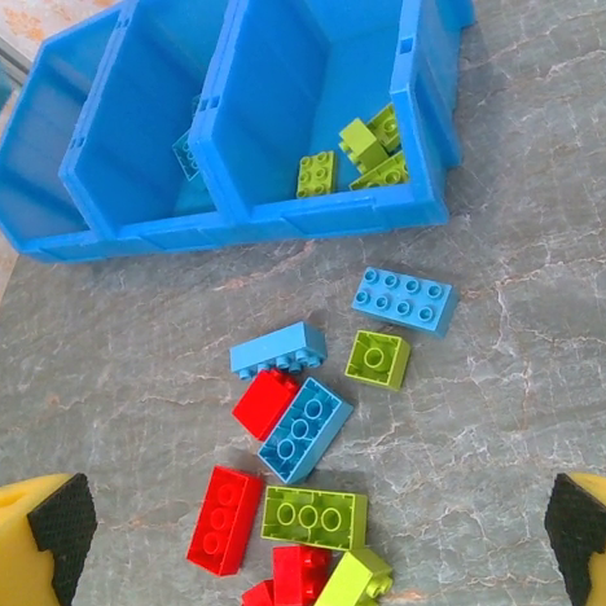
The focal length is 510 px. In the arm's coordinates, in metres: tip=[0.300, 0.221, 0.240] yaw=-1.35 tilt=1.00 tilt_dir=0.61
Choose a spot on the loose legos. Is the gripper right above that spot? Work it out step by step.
Loose legos: at (303, 430)
Going straight down, the gripper lands at: (530, 525)
Gap right in the image ≈ -0.133 m
Gap up in the image ≈ 0.062 m
Image right, in the arm's axes = (cos(yaw), sin(yaw)) = (cos(-1.35), sin(-1.35)) = (0.219, -0.976)
Image up, in the arm's axes = (-sin(yaw), cos(yaw)) = (0.976, 0.219)
Move = gap right × image right + gap up × image up = -0.133 × (0.219, -0.976) + 0.062 × (0.976, 0.219) = (0.031, 0.143) m
Target = tip + move = (0.300, 0.221) + (0.031, 0.143) = (0.331, 0.364) m
Distance to move = √(0.031² + 0.143²) = 0.146 m
Lined up (within 0.02 m)? 0.146 ≥ 0.02, so no
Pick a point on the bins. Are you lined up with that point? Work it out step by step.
Bins: at (286, 223)
Going straight down, the gripper lands at: (530, 525)
Gap right in the image ≈ -0.125 m
Gap up in the image ≈ 0.204 m
Image right, in the arm's axes = (cos(yaw), sin(yaw)) = (cos(-1.35), sin(-1.35)) = (0.219, -0.976)
Image up, in the arm's axes = (-sin(yaw), cos(yaw)) = (0.976, 0.219)
Move = gap right × image right + gap up × image up = -0.125 × (0.219, -0.976) + 0.204 × (0.976, 0.219) = (0.172, 0.167) m
Target = tip + move = (0.300, 0.221) + (0.172, 0.167) = (0.472, 0.388) m
Distance to move = √(0.172² + 0.167²) = 0.240 m
Lined up (within 0.02 m)? 0.240 ≥ 0.02, so no
